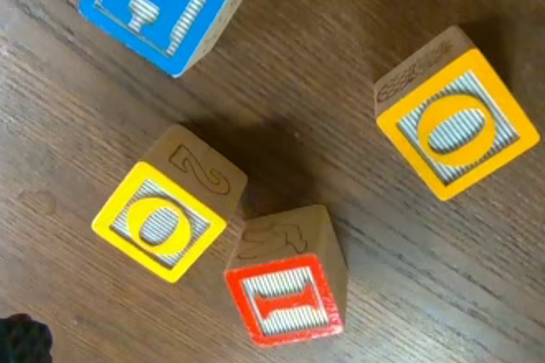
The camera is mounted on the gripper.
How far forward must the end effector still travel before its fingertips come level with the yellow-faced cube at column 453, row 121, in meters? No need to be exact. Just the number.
0.05

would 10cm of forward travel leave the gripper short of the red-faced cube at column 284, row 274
No.

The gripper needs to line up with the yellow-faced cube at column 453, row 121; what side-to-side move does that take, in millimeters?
right 35

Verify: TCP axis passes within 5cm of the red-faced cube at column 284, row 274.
Yes.

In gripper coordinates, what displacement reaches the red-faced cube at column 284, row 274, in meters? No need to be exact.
left 0.01, down 0.03 and forward 0.05

